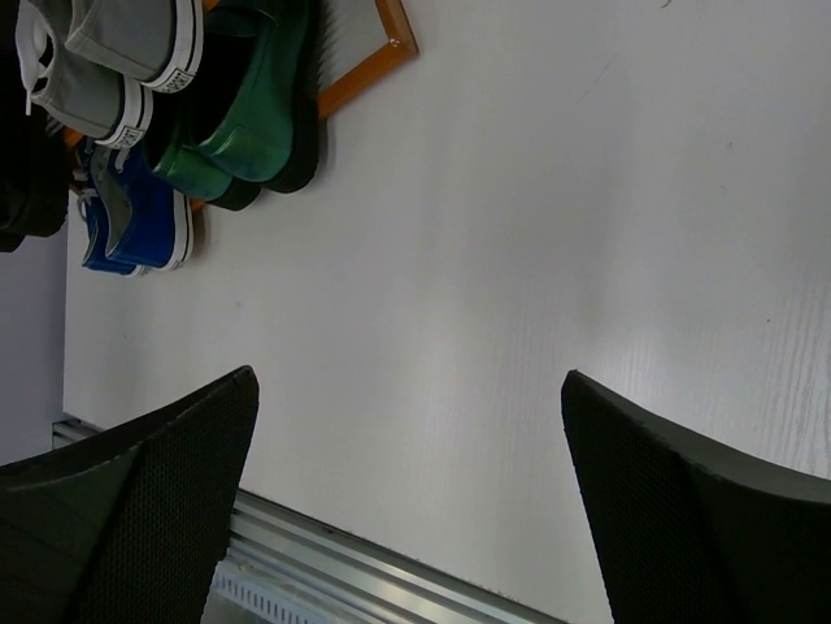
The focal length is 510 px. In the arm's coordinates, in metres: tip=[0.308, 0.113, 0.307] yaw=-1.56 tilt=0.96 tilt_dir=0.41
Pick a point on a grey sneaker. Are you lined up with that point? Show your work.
Grey sneaker: pixel (148, 39)
Spot straight below the gripper: (593, 330)
Error right in the picture ≈ -0.258 m
Error up in the picture ≈ 0.201 m
Picture right, in the arm's axes = (cos(yaw), sin(yaw)) = (cos(-1.56), sin(-1.56)) = (0.011, -1.000)
Picture up, in the arm's axes = (-sin(yaw), cos(yaw)) = (1.000, 0.011)
Move = error right × picture right + error up × picture up = -0.258 × (0.011, -1.000) + 0.201 × (1.000, 0.011) = (0.198, 0.260) m
Target = tip + move = (0.308, 0.113) + (0.198, 0.260) = (0.506, 0.373) m
Length of the move = √(0.198² + 0.260²) = 0.327 m
Lined up (within 0.02 m)? 0.327 ≥ 0.02, so no
